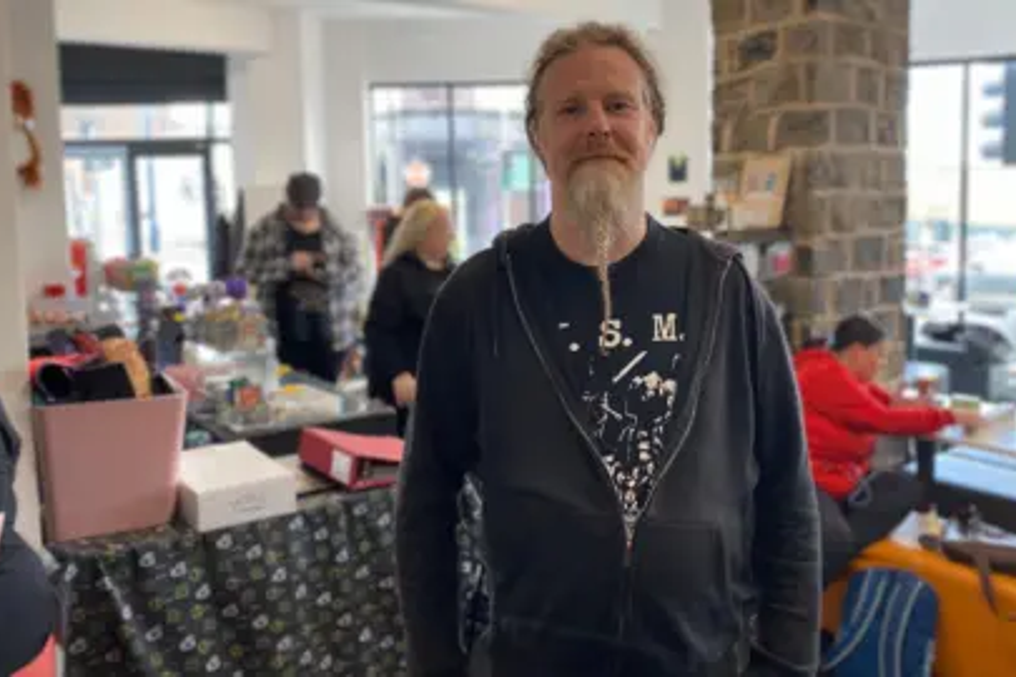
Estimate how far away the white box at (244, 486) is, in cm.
238.9
